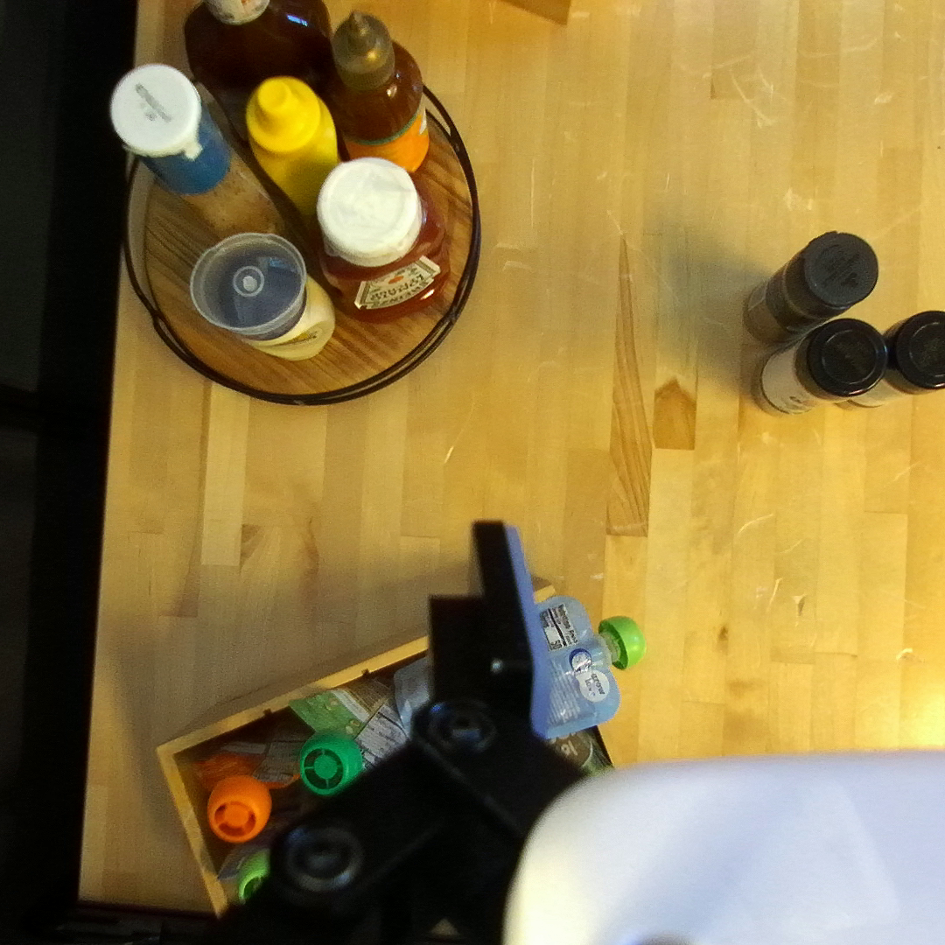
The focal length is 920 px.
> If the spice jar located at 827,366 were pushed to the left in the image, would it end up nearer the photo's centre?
Yes
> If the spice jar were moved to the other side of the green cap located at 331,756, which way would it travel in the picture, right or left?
Left
